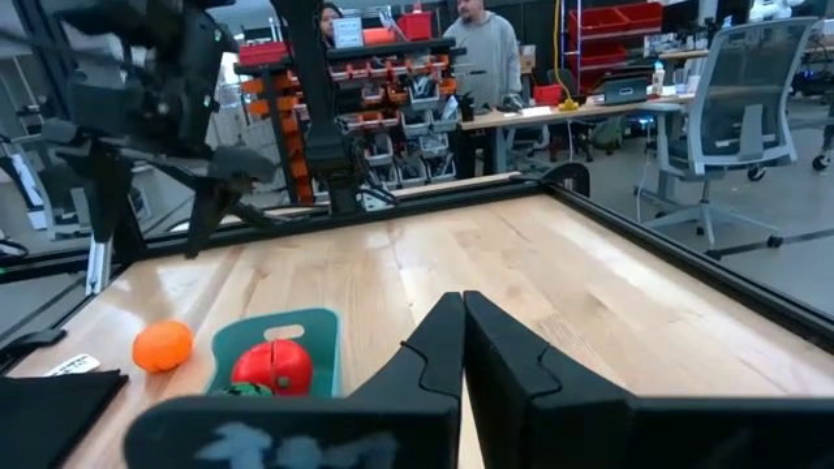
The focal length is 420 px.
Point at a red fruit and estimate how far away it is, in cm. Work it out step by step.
Pixel: (274, 365)
Opposite edges: (242, 356), (312, 374)
Size in the image = sqrt((312 - 242)^2 + (374 - 356)^2) = 72 px
Actual size: about 5.4 cm
Distance from the camera = focal length * actual size / size in the image = 420 * 5.4 / 72 = 31.5 cm
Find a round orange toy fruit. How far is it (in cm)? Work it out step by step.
Pixel: (163, 343)
Opposite edges: (162, 322), (162, 370)
Size in the image = 370 - 322 = 48 px
Actual size: about 4.6 cm
Distance from the camera = focal length * actual size / size in the image = 420 * 4.6 / 48 = 40.2 cm
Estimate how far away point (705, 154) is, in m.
1.961
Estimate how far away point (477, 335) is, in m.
0.081
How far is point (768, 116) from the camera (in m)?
1.941
